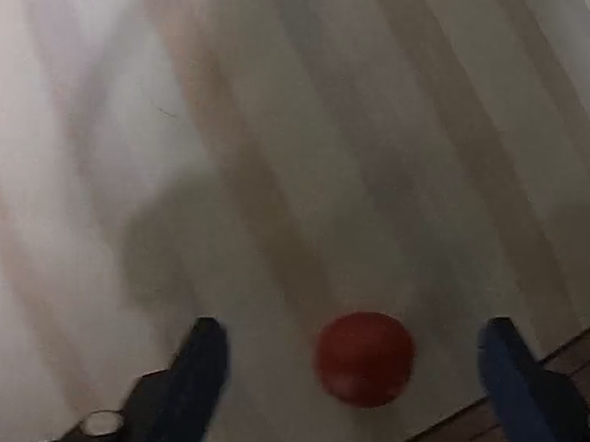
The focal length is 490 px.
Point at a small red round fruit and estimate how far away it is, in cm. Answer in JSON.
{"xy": [363, 351], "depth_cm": 13.1}
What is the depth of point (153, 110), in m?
0.14
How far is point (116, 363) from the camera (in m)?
0.14
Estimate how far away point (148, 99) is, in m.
0.14
